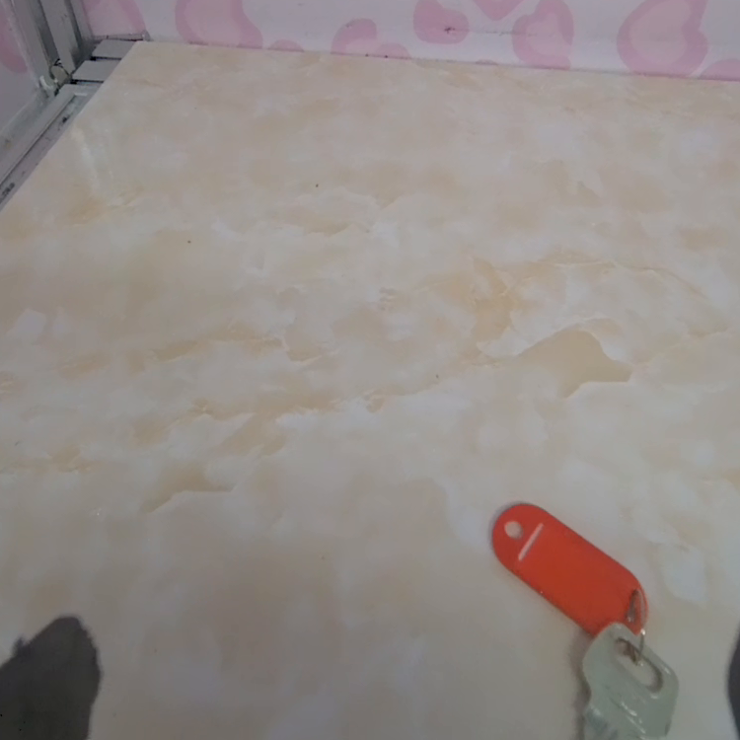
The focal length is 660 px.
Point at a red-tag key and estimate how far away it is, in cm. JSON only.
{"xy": [567, 580], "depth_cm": 19.6}
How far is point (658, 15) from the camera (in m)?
0.425
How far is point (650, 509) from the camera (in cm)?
21.7
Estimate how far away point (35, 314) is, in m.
0.272
